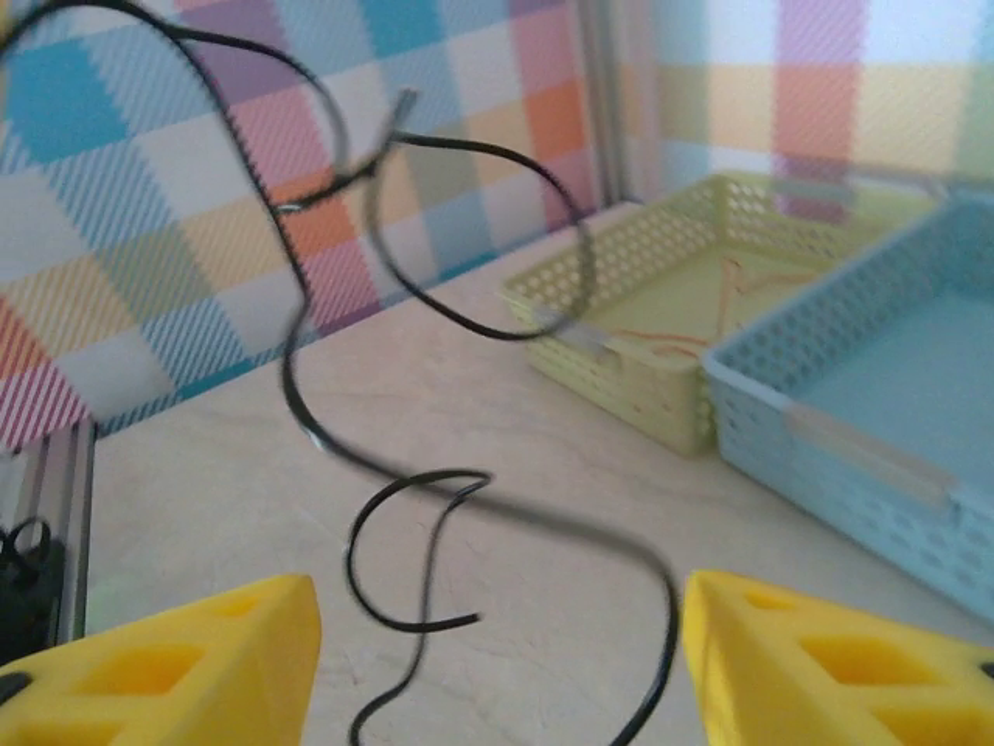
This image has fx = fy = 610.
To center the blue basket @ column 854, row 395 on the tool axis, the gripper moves 25.1 cm right and 12.6 cm down.
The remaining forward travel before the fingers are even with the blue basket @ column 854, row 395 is 30.5 cm.
